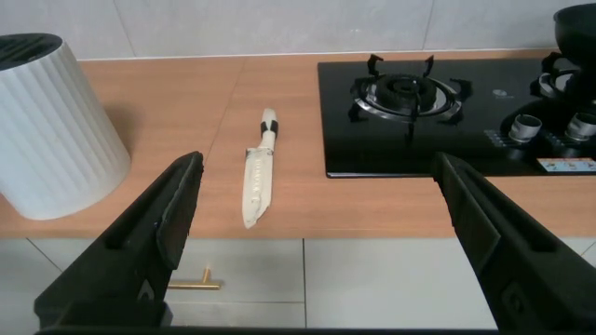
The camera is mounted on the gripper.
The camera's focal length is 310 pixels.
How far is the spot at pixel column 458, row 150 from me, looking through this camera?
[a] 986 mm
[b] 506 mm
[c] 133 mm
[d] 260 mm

[b] 506 mm

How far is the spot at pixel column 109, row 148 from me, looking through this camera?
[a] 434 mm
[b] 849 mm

[a] 434 mm

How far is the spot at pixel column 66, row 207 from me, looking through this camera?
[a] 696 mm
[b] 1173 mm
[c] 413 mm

[c] 413 mm

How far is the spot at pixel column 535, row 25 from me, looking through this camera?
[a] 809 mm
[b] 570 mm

[a] 809 mm

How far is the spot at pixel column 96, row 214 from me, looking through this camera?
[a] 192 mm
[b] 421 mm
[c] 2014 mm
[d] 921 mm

[b] 421 mm

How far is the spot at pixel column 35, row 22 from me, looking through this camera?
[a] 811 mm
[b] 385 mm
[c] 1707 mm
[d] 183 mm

[a] 811 mm

